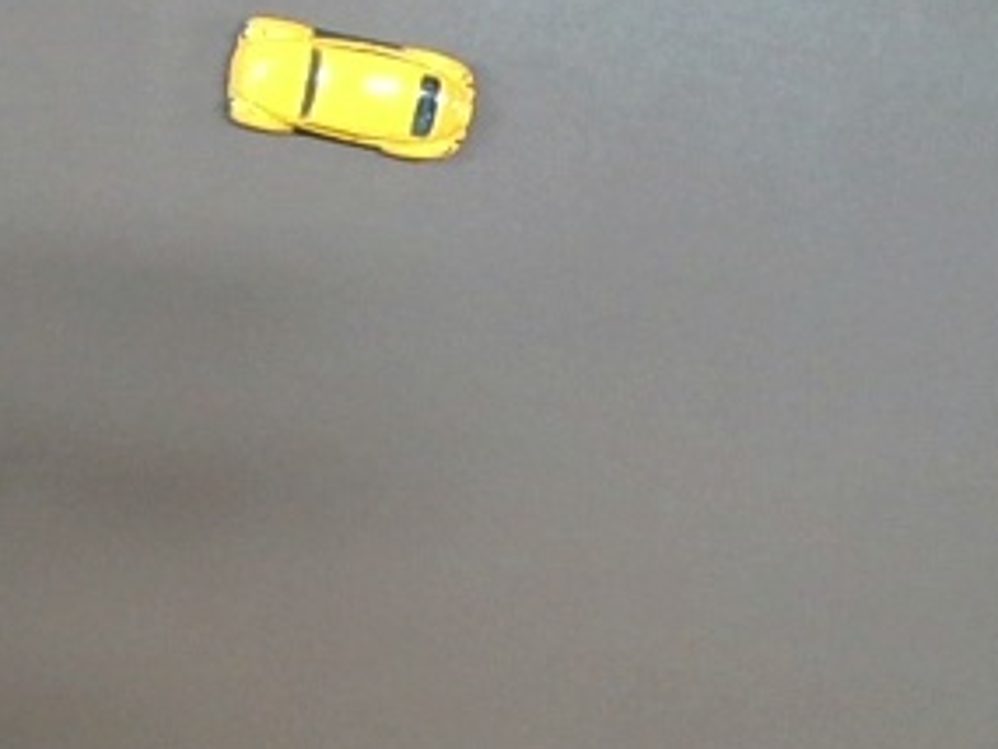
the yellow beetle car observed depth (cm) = 55.7
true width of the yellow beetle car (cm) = 4.0
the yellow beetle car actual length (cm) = 10.4
